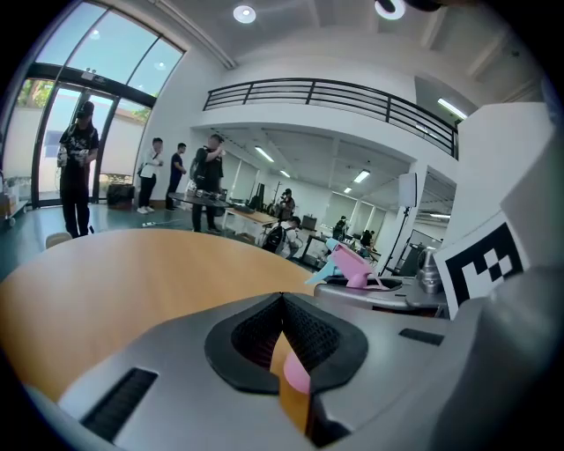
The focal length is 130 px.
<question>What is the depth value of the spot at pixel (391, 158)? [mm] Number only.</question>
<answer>2027</answer>
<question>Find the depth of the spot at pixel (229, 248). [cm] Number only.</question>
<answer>52.6</answer>
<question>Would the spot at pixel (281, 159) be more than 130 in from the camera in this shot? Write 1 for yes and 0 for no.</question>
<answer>1</answer>
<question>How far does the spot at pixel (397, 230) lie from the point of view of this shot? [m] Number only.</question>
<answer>1.711</answer>
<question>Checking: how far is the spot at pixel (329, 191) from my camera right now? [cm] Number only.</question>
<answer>523.7</answer>
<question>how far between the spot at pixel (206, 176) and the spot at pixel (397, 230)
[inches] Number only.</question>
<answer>121.8</answer>
